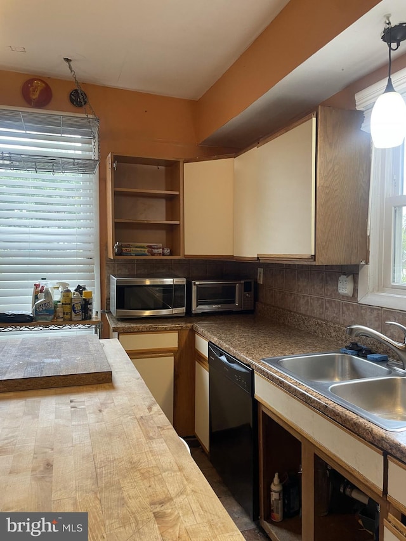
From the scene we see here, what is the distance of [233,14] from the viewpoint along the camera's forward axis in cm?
198

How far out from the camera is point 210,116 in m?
2.87

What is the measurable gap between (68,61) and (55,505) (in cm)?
261

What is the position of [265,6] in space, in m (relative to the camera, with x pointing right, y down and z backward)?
(0.30, -1.28, -1.90)

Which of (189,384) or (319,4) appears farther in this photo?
(189,384)

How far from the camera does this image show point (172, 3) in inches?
75.1

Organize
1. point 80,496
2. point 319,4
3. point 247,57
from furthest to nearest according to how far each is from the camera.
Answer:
point 247,57 > point 319,4 > point 80,496

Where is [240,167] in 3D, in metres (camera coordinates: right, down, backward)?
(0.25, -0.69, -2.62)

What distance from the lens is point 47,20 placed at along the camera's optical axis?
6.81 feet

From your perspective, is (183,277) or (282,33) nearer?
(282,33)

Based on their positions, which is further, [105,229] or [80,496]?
[105,229]

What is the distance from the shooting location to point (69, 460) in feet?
2.77

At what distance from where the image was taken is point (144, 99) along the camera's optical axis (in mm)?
3000

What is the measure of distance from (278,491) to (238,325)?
0.99m

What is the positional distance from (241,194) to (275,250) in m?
0.64

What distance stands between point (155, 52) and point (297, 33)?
0.97 metres

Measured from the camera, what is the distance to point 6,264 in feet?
8.93

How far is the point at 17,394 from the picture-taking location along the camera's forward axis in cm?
123

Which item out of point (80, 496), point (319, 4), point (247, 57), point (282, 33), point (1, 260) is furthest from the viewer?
point (1, 260)

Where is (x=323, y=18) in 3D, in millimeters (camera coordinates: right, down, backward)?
(495, -1034, -1598)

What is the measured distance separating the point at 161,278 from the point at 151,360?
0.56 m

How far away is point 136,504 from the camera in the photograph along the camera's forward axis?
2.30ft

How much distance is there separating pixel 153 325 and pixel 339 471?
59.9 inches
